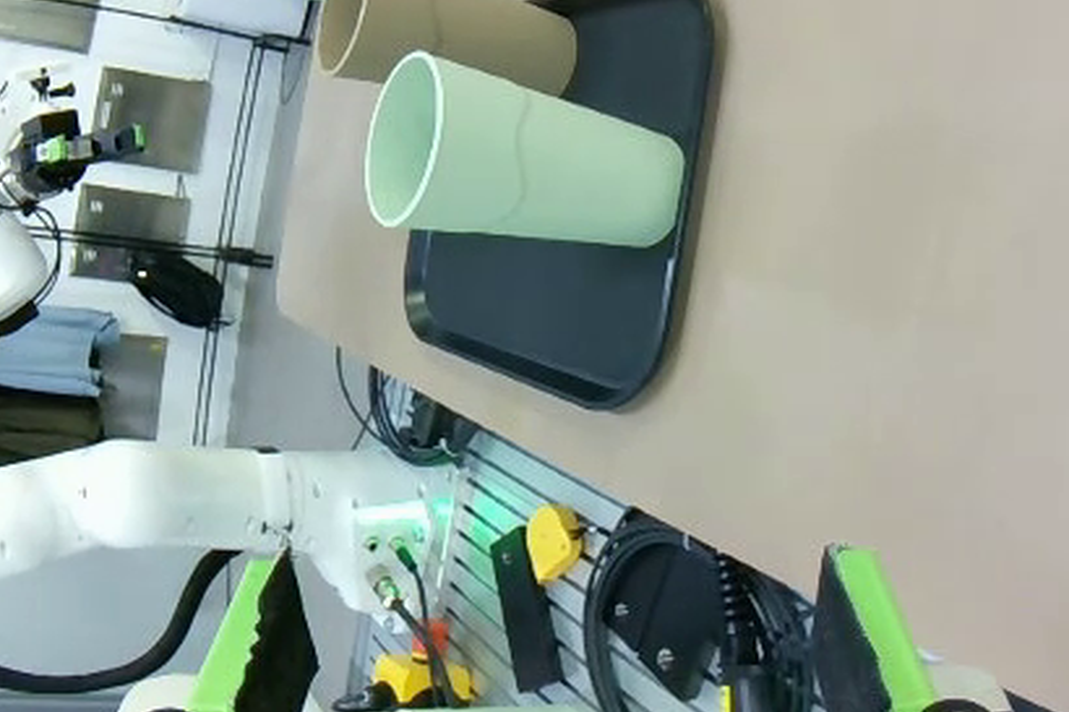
To crop the tan cup at pixel x=389, y=3 out of the photo while keeping the mint cup at pixel x=470, y=152, which edge should you trim from: top or bottom? Answer: Top
If a horizontal line sweeps up the photo from its bottom edge, which would it touch first, the mint cup at pixel x=470, y=152 or the tan cup at pixel x=389, y=3? Answer: The mint cup
